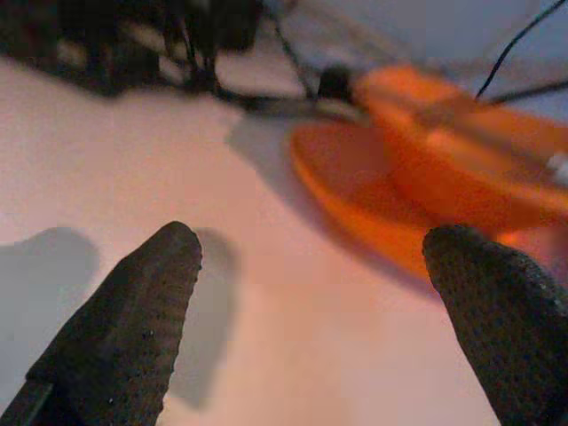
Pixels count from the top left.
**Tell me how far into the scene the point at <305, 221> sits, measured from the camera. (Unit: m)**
Maybe 0.215 m.

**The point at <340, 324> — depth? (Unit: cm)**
It's 15.8 cm away.

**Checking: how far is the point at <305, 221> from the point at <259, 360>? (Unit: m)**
approx 0.096 m

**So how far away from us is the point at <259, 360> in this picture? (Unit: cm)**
13.7 cm or so.

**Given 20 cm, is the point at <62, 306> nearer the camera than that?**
Yes

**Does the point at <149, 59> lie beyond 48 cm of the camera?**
No

